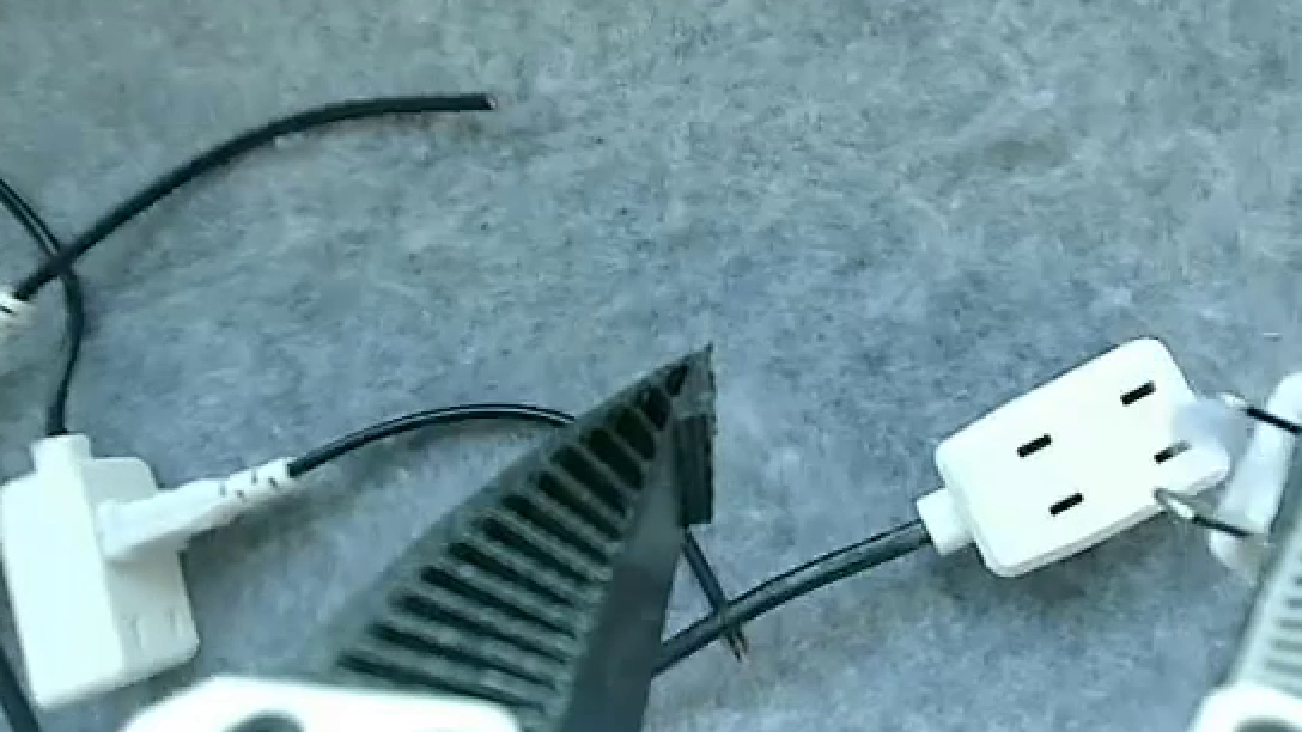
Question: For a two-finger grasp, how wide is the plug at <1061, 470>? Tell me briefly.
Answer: The width of the plug at <1061, 470> is 29 millimetres.

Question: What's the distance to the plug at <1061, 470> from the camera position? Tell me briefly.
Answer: The plug at <1061, 470> sits 208 millimetres from the camera.

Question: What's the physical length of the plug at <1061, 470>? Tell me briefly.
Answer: The real-world length of the plug at <1061, 470> comes to approximately 57 millimetres.

